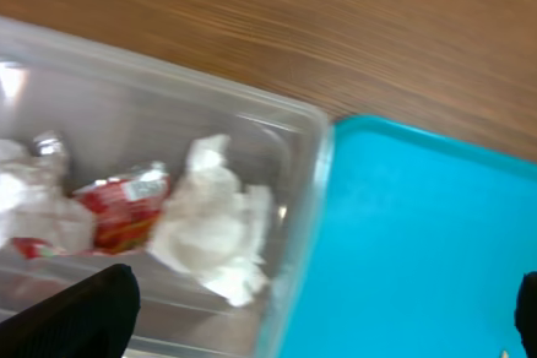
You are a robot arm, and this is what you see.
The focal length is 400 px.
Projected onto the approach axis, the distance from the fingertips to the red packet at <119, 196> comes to 20.8 cm.
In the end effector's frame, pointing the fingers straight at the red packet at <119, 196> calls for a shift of 17.5 cm to the left and 11.3 cm down.
